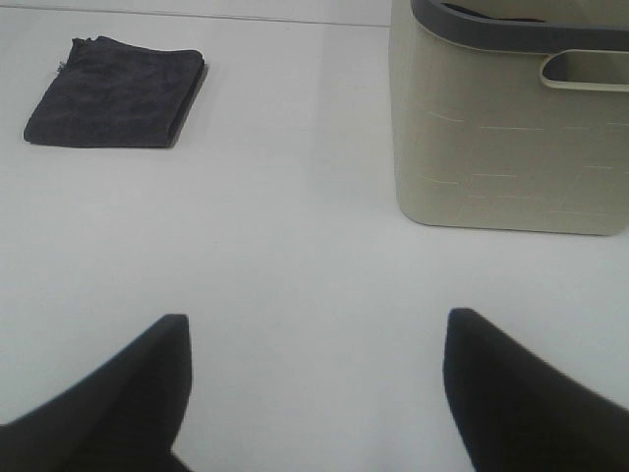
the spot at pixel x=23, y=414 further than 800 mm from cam Nope
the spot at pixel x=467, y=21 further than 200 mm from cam Yep
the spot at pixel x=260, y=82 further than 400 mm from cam Yep
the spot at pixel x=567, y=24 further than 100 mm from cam Yep
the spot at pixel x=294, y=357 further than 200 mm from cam Yep
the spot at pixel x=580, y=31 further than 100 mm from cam Yep
